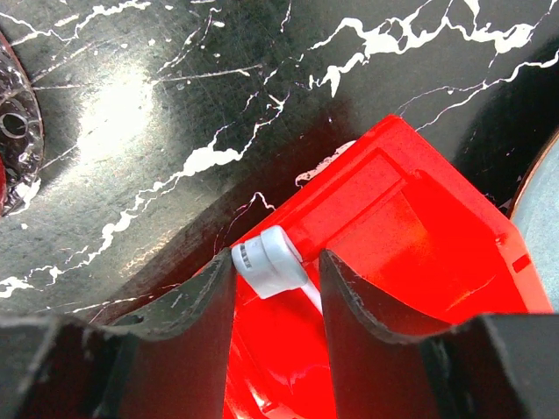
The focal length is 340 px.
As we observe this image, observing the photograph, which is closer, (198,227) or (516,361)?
(516,361)

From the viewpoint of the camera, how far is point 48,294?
0.592 feet

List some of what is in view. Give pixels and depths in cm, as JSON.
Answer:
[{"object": "red bin", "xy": [412, 227], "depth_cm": 20.8}, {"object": "pale toothbrush", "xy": [267, 260], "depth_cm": 13.4}]

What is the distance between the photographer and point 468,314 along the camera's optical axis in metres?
0.243

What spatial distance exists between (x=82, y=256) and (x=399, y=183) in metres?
0.158

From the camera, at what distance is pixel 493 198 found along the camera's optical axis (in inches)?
8.39

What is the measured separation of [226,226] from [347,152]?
0.075 meters

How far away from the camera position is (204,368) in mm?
82

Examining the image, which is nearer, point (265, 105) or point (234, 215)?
point (265, 105)

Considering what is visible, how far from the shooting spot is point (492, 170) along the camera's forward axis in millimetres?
204

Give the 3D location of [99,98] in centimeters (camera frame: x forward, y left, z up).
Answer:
(14.4, 7.5, 4.6)

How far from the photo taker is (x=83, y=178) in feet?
0.515

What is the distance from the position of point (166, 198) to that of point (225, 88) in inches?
2.38

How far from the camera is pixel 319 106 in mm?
165

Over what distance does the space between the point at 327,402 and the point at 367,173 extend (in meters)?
0.117

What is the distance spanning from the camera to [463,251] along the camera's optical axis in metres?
0.172

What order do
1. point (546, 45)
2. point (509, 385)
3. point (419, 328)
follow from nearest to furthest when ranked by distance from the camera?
1. point (509, 385)
2. point (419, 328)
3. point (546, 45)

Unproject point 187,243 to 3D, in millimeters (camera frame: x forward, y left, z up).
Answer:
(184, 49, -18)
